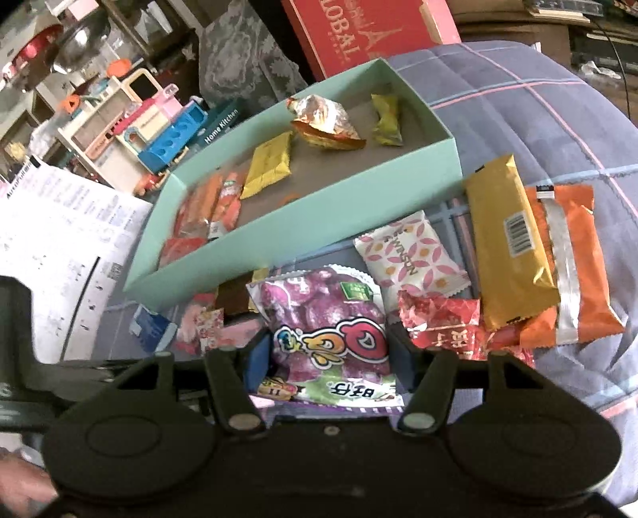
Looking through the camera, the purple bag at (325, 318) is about 0.127 m away.
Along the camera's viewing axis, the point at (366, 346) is 0.122 m out.
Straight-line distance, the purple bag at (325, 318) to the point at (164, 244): 0.356 m.
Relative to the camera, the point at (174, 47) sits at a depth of 0.966 m.
